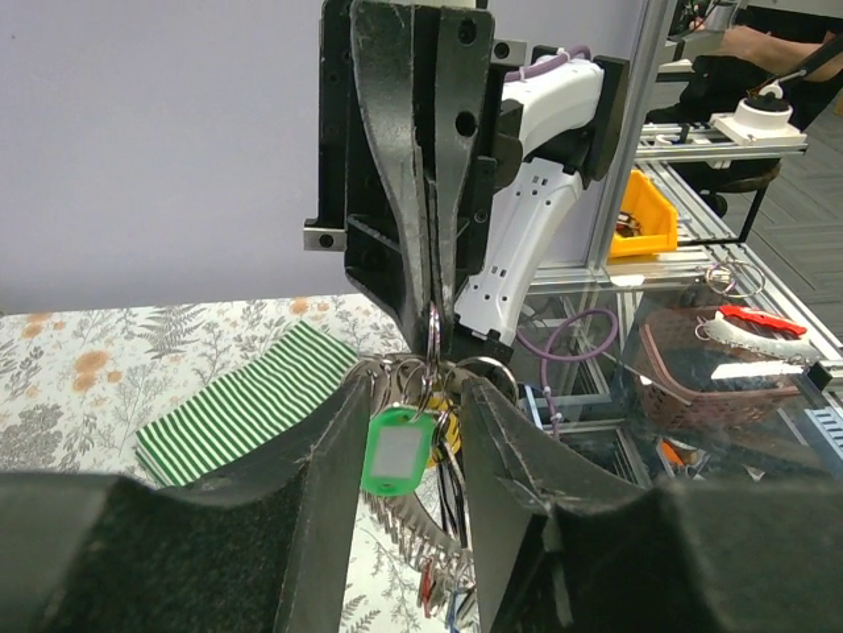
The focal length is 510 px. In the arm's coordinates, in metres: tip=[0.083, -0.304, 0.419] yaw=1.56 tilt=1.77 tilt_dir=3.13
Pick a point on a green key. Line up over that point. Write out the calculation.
Green key: pixel (399, 441)
Going straight down, the gripper lands at: (411, 389)
Error right in the picture ≈ -0.004 m
Error up in the picture ≈ -0.006 m
Picture right, in the arm's axes = (cos(yaw), sin(yaw)) = (cos(1.56), sin(1.56)) = (0.011, 1.000)
Picture up, in the arm's axes = (-sin(yaw), cos(yaw)) = (-1.000, 0.011)
Move = error right * picture right + error up * picture up = -0.004 * (0.011, 1.000) + (-0.006) * (-1.000, 0.011) = (0.006, -0.004) m
Target = tip + move = (0.083, -0.304) + (0.006, -0.004) = (0.089, -0.308) m
Distance to move = sqrt(0.006^2 + (-0.004)^2) = 0.007 m
Lined up to begin with (within 0.02 m)? 0.007 < 0.02, so yes
